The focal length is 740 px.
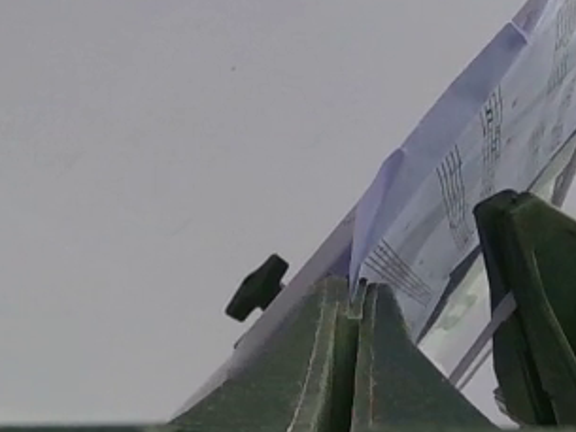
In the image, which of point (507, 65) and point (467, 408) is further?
point (507, 65)

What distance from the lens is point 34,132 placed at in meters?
0.74

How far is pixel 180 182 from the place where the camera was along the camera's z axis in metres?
0.82

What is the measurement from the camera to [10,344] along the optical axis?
84.0cm

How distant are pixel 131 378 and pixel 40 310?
0.15 meters

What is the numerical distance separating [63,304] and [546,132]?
0.72m

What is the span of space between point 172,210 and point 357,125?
0.756 feet

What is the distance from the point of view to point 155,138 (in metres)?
0.79

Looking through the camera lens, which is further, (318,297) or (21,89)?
(21,89)

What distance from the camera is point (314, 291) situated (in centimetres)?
13.5

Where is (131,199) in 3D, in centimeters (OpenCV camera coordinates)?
(-16.3, -1.8, 81.0)

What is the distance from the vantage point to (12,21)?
69.0 centimetres

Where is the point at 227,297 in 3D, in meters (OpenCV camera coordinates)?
(-0.070, 0.098, 0.913)

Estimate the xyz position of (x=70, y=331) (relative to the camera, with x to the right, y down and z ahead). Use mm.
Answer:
(-237, 128, 859)

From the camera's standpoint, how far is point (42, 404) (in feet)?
2.92

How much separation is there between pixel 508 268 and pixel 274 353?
115mm

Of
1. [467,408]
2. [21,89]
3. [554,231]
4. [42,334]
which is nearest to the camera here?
[467,408]

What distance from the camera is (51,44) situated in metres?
0.71

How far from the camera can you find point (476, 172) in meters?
0.17

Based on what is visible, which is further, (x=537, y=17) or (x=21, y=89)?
(x=21, y=89)

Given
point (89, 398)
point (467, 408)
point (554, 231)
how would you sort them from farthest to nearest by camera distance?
point (89, 398), point (554, 231), point (467, 408)

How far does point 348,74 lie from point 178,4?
0.666 feet

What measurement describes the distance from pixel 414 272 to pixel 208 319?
765 mm
